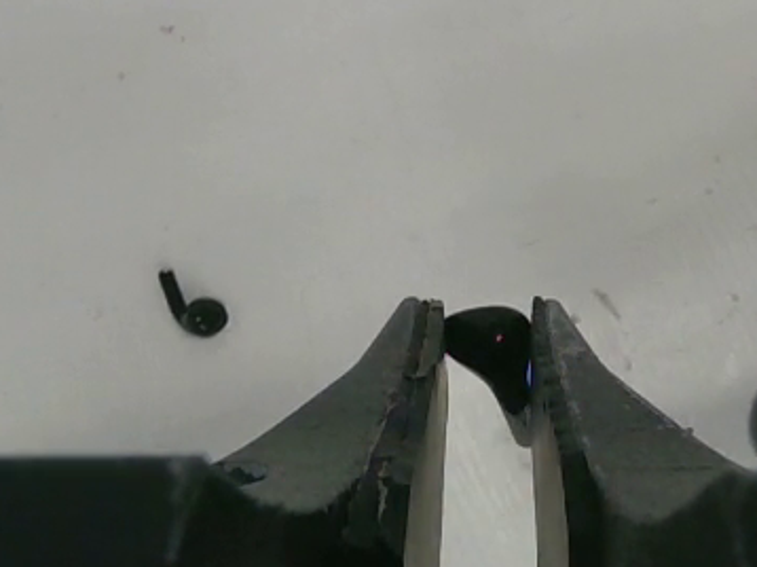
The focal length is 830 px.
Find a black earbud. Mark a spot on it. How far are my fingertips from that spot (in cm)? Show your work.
Where the fingertips would meet: at (489, 320), depth ≈ 14.9 cm
Black earbud: at (204, 318), depth ≈ 31.5 cm
Ahead = object depth - fingertip depth = 31.5 - 14.9 = 16.6 cm
Right of the fingertips ≈ -10.9 cm
Down from the fingertips ≈ 1.9 cm
Straight-line distance = √(ahead² + right² + down²) = √(16.6² + (-10.9)² + 1.9²) = 19.9 cm
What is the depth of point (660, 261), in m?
0.35
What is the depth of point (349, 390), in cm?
10.0
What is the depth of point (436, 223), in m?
0.34
